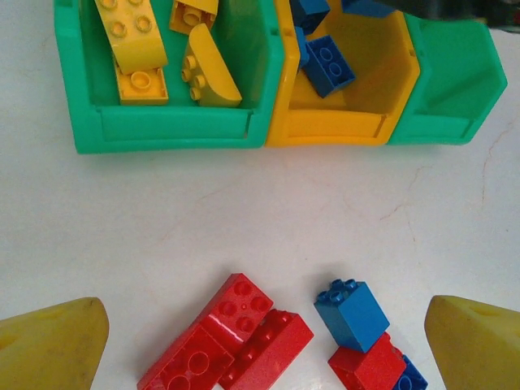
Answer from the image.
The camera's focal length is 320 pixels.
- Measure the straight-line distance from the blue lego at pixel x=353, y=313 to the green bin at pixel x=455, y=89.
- about 26.1 cm
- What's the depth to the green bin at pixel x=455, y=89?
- about 33.2 cm
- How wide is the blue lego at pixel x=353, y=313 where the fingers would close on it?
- about 4.3 cm
